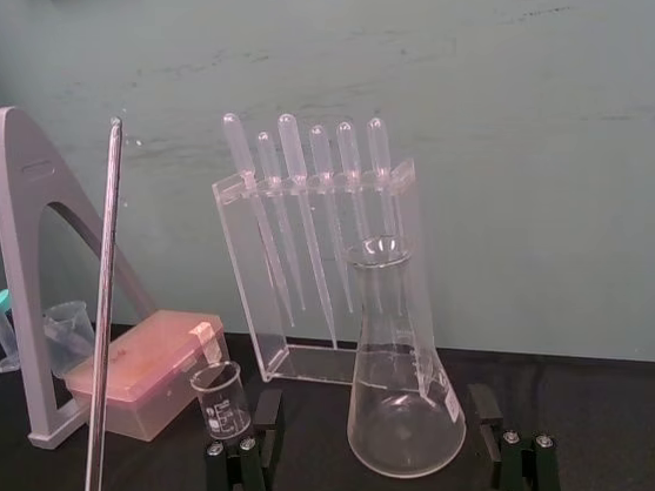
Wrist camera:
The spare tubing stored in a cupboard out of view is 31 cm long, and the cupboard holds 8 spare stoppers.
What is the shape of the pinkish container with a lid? The container has a rectangular, box-like shape.
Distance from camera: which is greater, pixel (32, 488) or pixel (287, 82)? Pixel (287, 82).
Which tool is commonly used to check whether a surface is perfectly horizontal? A spirit level
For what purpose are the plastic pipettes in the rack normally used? They are normally used to transfer small amounts of liquid.
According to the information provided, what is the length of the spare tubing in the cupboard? The spare tubing is 31 cm long.
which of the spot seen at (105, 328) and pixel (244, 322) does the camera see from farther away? Pixel (244, 322).
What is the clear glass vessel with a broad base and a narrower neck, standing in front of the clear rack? A conical (Erlenmeyer) flask
